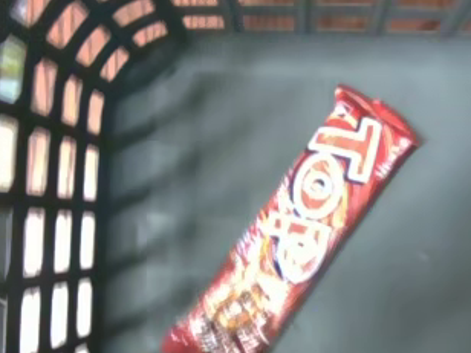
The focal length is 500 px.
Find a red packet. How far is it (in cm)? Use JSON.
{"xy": [219, 341], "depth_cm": 26.2}
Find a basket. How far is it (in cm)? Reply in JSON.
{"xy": [42, 104], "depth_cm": 21.3}
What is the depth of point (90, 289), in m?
0.262
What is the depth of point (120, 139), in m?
0.277
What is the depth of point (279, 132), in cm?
27.4
